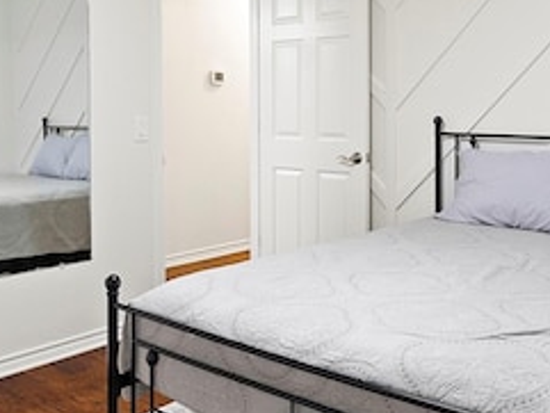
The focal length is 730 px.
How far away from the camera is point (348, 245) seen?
3.15m

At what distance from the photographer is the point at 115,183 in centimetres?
409

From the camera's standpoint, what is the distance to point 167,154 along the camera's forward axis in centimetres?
574

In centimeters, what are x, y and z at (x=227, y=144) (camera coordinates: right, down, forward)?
(-40, -53, 618)

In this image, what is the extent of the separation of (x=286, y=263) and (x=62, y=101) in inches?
68.2

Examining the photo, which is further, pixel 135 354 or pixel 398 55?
pixel 398 55

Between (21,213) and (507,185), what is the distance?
2422mm

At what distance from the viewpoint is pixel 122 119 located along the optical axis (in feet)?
13.3

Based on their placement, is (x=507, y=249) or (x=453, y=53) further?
(x=453, y=53)

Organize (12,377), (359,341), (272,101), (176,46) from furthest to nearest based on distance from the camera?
(176,46) > (272,101) > (12,377) > (359,341)

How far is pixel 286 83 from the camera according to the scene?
15.5 ft

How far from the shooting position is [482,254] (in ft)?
9.62

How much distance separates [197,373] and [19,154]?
1.92 meters

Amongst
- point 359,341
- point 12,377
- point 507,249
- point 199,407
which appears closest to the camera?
point 359,341

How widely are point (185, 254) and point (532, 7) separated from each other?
3.34m

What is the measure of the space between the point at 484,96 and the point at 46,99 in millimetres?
2329

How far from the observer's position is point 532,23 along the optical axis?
3708mm

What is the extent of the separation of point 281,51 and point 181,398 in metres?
2.81

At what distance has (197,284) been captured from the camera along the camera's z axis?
8.23 feet

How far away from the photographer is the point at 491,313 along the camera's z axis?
2145mm

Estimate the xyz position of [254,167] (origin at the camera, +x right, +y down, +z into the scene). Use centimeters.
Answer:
(-14, -27, 497)

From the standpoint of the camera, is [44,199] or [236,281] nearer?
[236,281]

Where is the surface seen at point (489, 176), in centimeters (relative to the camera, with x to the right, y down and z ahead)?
(107, -16, 365)
